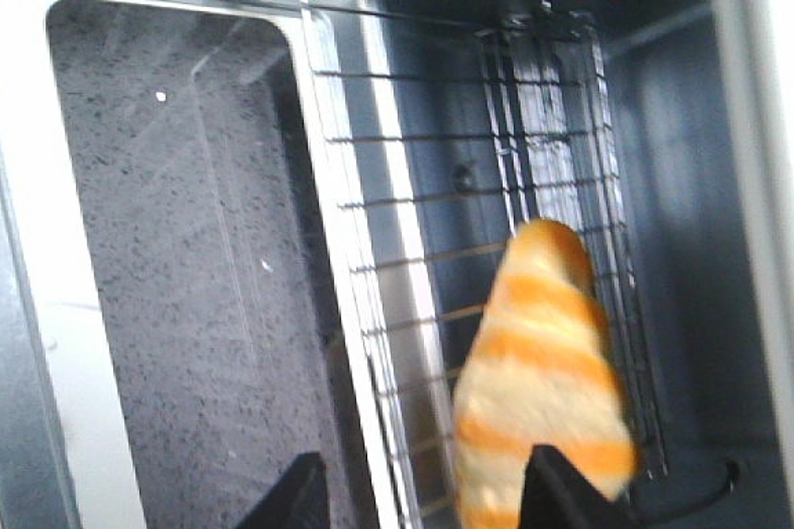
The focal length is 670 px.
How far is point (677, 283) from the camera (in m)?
0.401
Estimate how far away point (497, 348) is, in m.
0.249
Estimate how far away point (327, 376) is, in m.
0.312
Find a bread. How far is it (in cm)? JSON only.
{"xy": [536, 380], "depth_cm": 24.1}
